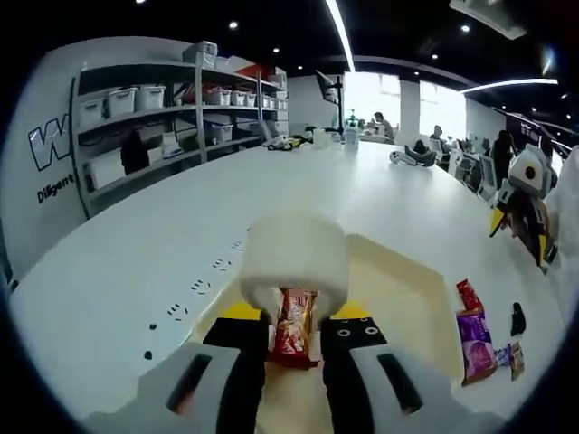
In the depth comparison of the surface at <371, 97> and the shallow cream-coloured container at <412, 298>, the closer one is the shallow cream-coloured container at <412, 298>.
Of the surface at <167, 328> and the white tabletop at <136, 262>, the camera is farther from the white tabletop at <136, 262>.
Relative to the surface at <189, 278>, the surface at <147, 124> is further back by 1.408 metres.
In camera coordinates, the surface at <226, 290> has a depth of 0.144 metres.
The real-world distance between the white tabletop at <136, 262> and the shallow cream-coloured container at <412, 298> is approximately 0.361 metres.
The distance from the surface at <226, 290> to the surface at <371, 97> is 5.769 metres.
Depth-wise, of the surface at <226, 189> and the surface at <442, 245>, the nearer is the surface at <442, 245>.
